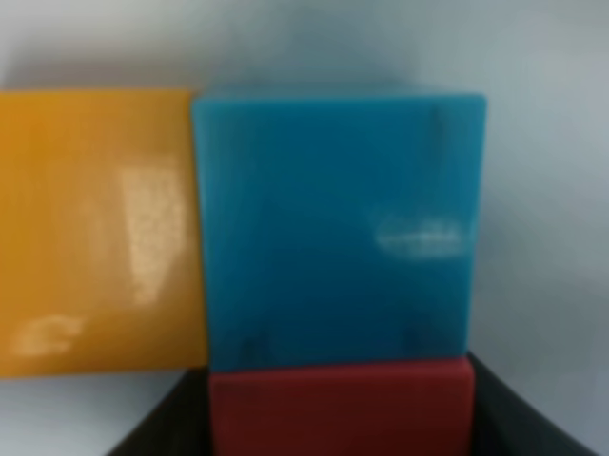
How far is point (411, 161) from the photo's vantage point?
0.278 ft

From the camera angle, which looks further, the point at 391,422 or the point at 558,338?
the point at 558,338

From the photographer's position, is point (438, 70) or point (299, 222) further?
point (438, 70)

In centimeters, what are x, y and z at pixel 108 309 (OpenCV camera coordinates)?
(-3.0, 1.2, 8.9)

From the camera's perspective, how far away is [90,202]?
0.09m

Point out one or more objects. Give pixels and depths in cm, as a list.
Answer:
- blue block (339, 222): 8.6 cm
- orange block (100, 229): 8.7 cm
- red block (341, 408): 9.1 cm

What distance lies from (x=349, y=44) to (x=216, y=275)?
5.4 cm

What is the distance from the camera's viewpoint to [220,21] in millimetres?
110

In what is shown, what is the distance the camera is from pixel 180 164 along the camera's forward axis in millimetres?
86

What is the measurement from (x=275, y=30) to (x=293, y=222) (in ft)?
0.15

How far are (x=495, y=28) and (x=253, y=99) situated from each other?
59 mm

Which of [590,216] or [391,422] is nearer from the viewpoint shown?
[391,422]

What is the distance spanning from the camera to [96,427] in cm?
9.2

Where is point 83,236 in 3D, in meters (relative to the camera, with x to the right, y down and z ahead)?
(-0.033, 0.001, 0.087)

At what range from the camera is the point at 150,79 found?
11.1 cm

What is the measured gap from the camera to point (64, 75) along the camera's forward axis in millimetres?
110

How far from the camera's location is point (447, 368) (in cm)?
9.2

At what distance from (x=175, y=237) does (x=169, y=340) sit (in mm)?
17
